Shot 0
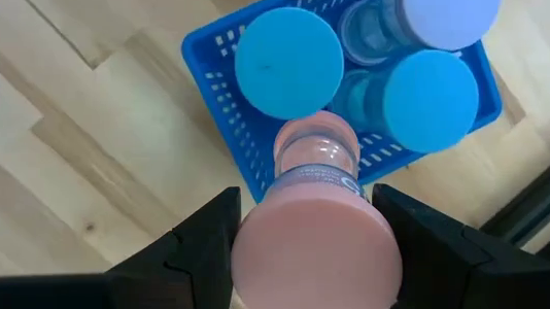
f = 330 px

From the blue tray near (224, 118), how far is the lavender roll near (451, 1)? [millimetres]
Around 116mm.

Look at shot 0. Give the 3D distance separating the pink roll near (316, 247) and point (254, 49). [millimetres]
Around 84mm.

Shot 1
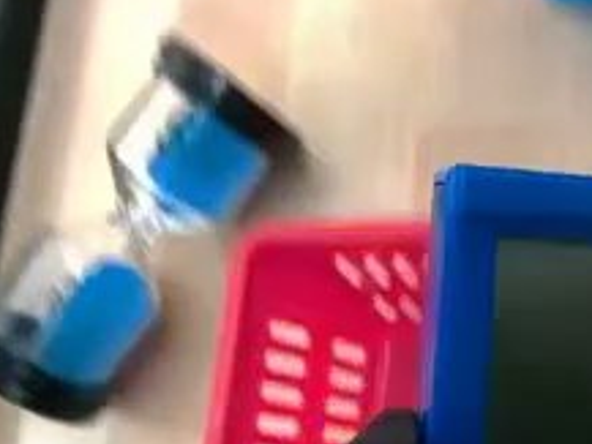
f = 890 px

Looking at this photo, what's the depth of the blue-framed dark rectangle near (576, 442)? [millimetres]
Around 98mm.

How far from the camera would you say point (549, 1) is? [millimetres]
Around 345mm.

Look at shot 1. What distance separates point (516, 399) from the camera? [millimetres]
Around 100mm.

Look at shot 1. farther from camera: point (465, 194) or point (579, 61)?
Point (579, 61).

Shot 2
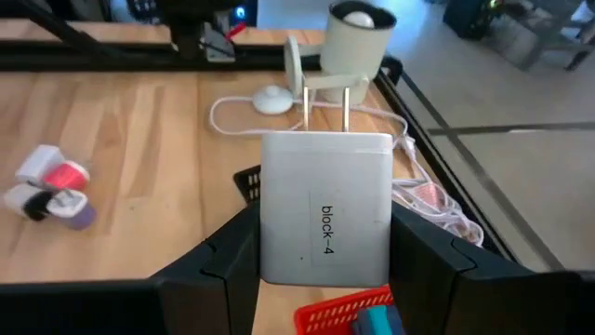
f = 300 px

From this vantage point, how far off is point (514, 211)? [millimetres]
Around 1592mm.

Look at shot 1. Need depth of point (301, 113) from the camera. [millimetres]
Around 382mm.

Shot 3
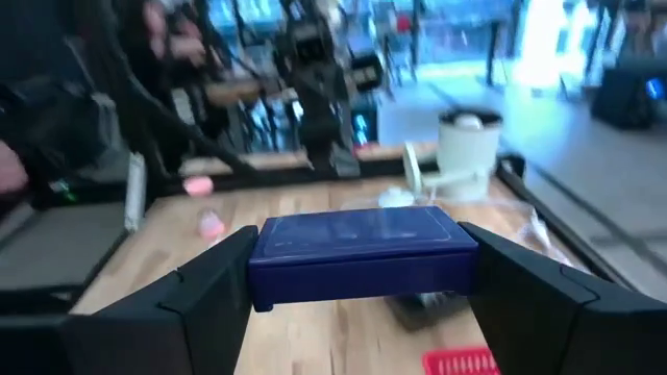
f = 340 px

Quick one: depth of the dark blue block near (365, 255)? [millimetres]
Around 89mm.

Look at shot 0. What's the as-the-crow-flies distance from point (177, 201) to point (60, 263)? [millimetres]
Around 94mm.

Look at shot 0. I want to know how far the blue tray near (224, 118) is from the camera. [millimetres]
Around 175mm.

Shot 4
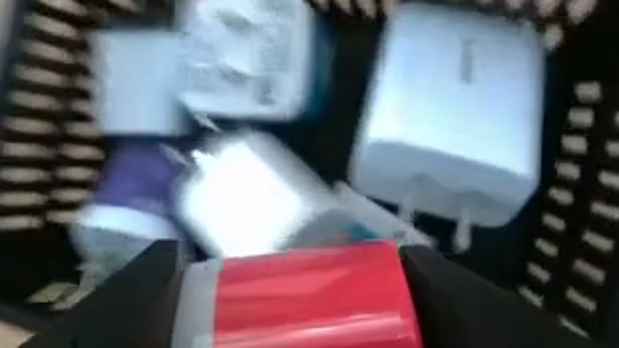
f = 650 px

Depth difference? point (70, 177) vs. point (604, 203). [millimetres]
Around 26mm.

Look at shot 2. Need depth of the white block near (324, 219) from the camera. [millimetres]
Around 88mm.

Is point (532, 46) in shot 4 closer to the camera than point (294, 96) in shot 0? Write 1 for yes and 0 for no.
0

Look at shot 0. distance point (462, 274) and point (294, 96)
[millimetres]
Around 91mm.

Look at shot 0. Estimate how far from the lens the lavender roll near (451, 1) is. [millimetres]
Around 133mm.

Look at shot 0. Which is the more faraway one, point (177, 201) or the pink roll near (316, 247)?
Point (177, 201).

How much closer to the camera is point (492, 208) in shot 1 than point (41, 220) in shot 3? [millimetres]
598mm.

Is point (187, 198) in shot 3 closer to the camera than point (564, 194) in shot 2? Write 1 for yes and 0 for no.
1

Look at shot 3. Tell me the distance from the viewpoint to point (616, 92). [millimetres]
Around 2723mm.

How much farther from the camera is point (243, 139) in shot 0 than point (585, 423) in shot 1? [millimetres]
101mm.

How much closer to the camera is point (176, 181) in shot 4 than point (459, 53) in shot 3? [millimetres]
4170mm.

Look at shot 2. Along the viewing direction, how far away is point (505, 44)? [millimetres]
Around 2914mm.

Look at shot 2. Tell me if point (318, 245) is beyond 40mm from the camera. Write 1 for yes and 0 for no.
1

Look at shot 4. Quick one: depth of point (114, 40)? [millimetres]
Around 184mm.

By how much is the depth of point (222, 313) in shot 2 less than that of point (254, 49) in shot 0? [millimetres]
70mm.

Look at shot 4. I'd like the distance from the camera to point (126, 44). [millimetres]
Around 183mm.

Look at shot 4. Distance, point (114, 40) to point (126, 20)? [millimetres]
Around 12mm.

